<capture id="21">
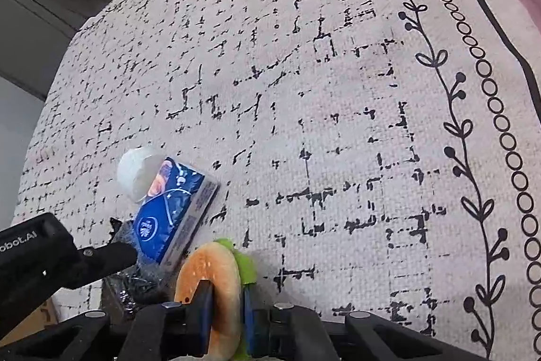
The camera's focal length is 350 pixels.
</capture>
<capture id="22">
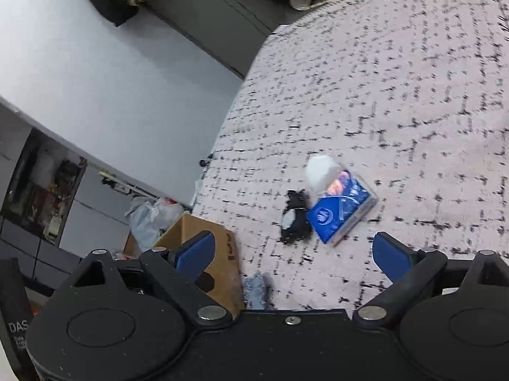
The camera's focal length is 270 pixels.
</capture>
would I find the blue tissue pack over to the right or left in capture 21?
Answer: Left.
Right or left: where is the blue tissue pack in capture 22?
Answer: Right.
